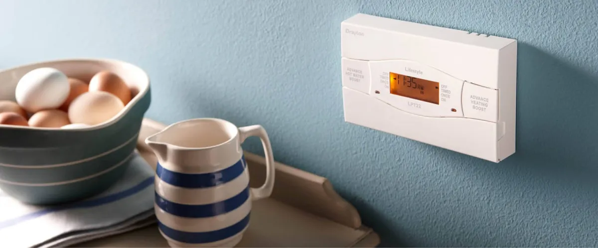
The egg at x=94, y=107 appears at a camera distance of 38 inches.
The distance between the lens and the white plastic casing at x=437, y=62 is 31 inches.
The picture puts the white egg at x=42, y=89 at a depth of 38 inches.
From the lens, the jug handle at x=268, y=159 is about 36 inches away.
